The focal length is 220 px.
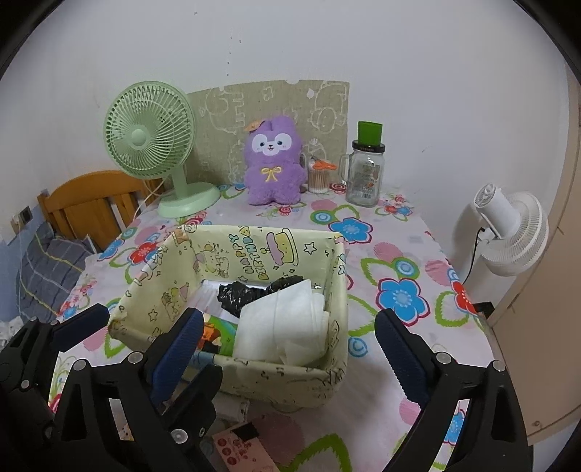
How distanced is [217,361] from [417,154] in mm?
651

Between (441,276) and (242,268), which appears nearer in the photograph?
(242,268)

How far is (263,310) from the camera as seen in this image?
0.191 metres

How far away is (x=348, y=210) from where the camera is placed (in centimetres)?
45.8

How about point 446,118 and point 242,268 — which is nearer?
point 242,268

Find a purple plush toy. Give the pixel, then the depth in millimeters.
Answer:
(272, 160), 450 millimeters

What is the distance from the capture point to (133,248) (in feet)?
1.258

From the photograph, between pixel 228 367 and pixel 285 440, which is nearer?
pixel 228 367

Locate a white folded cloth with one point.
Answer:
[287,327]

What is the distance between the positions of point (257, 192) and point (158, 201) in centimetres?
31.9

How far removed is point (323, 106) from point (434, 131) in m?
0.317

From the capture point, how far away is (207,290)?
281 millimetres

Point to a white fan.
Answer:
[508, 232]

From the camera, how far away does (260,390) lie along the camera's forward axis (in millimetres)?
141

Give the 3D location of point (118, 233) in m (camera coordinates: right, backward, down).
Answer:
(-0.706, -0.729, -0.065)

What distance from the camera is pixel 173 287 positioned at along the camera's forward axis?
0.754ft

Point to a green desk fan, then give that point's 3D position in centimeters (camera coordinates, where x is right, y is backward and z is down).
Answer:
[156, 145], at (-24.7, -33.4, -19.3)

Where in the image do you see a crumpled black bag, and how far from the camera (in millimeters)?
(247,294), 241 millimeters

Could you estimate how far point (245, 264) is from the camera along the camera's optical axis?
0.260m

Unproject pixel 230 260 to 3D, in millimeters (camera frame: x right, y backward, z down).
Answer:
(-70, -261, 13)

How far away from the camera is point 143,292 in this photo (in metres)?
0.184

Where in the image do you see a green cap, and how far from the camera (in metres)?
[370, 134], 0.381 metres

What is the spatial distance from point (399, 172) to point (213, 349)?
24.06 inches
